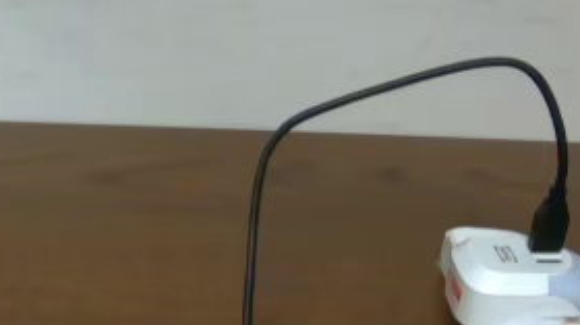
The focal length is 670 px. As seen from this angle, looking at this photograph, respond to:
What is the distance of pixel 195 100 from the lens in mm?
615

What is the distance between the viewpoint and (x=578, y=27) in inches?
23.53

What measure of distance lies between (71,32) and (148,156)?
0.130 m

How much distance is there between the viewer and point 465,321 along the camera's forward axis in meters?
0.345

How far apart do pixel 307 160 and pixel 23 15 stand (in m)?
0.271

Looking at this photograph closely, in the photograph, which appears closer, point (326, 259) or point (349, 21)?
point (326, 259)

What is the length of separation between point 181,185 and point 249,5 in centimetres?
17.0

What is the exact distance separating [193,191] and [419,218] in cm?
16.8

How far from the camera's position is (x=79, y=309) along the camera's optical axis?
37.5 centimetres

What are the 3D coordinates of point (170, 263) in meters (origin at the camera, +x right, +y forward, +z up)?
(-0.076, 0.420, -0.065)

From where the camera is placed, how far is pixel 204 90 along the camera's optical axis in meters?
0.610

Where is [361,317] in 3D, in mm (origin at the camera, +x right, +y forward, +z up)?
(41, 380, -89)

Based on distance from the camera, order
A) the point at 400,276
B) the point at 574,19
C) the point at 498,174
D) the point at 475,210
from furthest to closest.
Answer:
the point at 574,19 → the point at 498,174 → the point at 475,210 → the point at 400,276

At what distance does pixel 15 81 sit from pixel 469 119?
1.352 ft

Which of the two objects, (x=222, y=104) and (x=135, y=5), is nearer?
(x=135, y=5)

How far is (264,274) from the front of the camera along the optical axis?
16.36 inches

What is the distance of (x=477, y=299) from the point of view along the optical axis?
33.4 centimetres

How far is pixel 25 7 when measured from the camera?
576mm

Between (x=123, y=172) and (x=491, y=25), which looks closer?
(x=123, y=172)

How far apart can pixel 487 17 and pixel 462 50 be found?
3.3 cm

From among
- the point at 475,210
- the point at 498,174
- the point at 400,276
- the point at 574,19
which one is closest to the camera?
the point at 400,276

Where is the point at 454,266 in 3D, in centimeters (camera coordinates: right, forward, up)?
(8.5, 34.5, -5.4)

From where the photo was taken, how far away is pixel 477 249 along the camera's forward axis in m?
0.349
